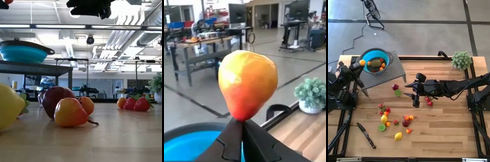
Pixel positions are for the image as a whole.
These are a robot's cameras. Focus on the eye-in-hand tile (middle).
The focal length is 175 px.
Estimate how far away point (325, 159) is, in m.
0.507
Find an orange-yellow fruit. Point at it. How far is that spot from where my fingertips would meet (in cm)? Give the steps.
Where the fingertips would meet: at (242, 129), depth ≈ 11.0 cm
Orange-yellow fruit: at (248, 81), depth ≈ 8.8 cm
Forward = object depth - fingertip depth = 8.8 - 11.0 = -2.2 cm
Right of the fingertips ≈ 0.1 cm
Down from the fingertips ≈ -2.8 cm
Straight-line distance = √(forward² + right² + down²) = √((-2.2)² + 0.1² + (-2.8)²) = 3.6 cm
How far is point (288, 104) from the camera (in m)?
2.684
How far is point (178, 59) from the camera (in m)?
4.457
